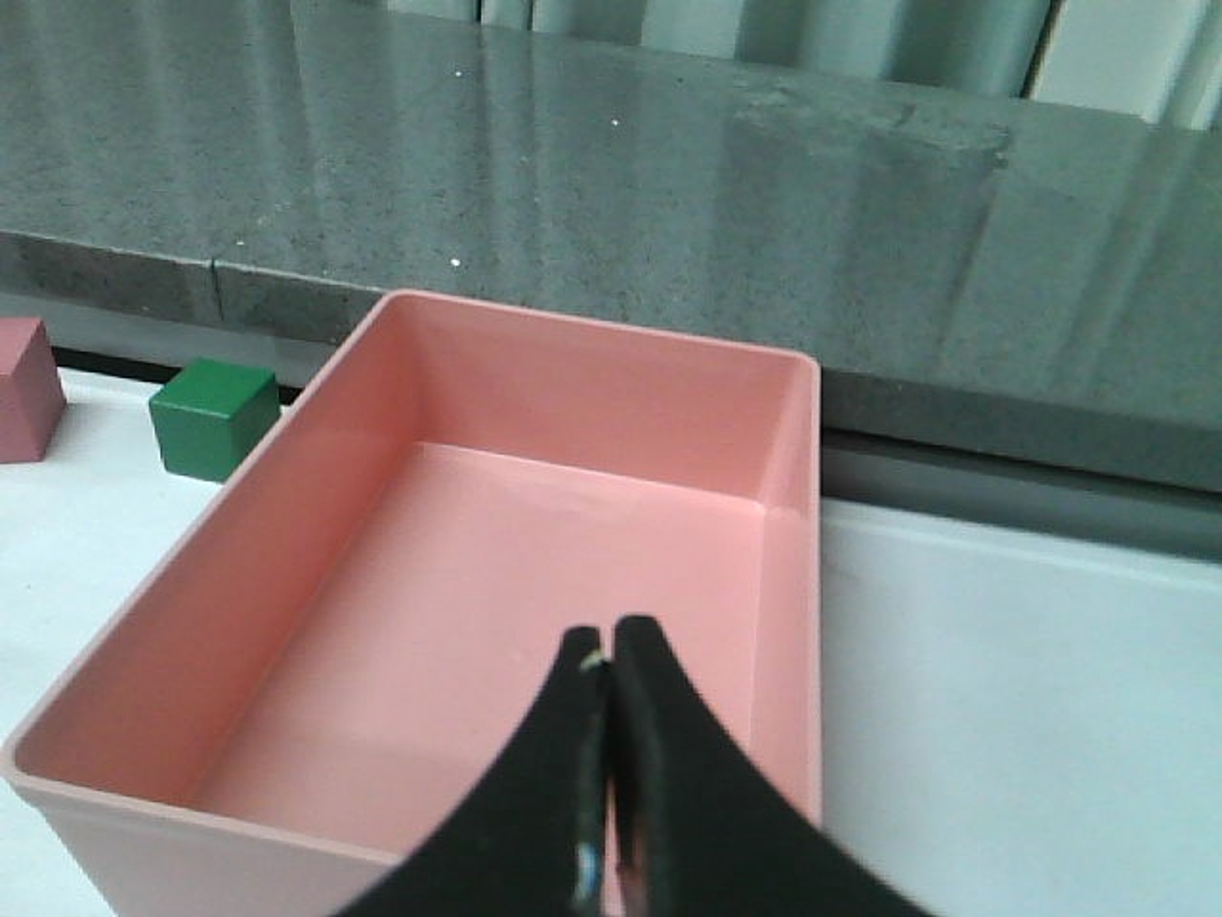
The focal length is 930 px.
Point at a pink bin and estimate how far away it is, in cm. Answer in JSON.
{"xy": [489, 478], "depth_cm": 53.5}
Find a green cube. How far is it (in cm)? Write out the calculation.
Location: (214, 411)
Endpoints: (202, 479), (222, 364)
Size in the image = √((222 - 202)² + (479 - 364)²) = 117 px
Actual size ≈ 6.5 cm
Distance = focal length × actual size / size in the image = 930 × 6.5 / 117 = 51.7 cm
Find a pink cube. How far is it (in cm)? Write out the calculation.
Location: (31, 396)
Endpoints: (32, 318), (32, 461)
Size in the image = 461 - 318 = 143 px
Actual size ≈ 8.0 cm
Distance = focal length × actual size / size in the image = 930 × 8.0 / 143 = 52.0 cm
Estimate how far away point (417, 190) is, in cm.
64.1
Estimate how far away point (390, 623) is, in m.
0.442
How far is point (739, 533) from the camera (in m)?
0.514
